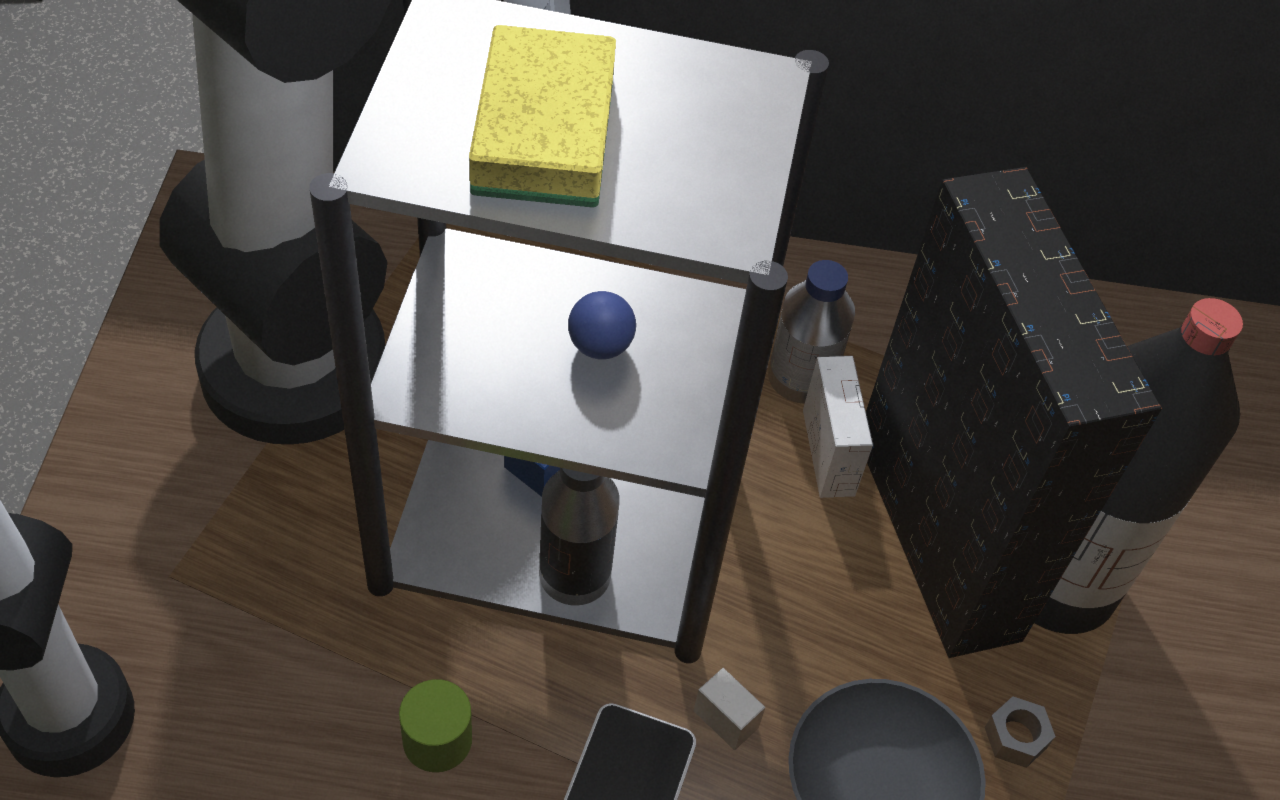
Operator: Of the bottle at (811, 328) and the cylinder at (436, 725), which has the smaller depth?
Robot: cylinder
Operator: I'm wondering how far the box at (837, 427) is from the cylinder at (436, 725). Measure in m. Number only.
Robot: 0.359
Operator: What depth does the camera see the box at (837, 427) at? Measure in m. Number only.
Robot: 1.122
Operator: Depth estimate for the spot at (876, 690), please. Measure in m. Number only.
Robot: 1.051
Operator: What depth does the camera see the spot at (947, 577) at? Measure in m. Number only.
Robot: 1.073
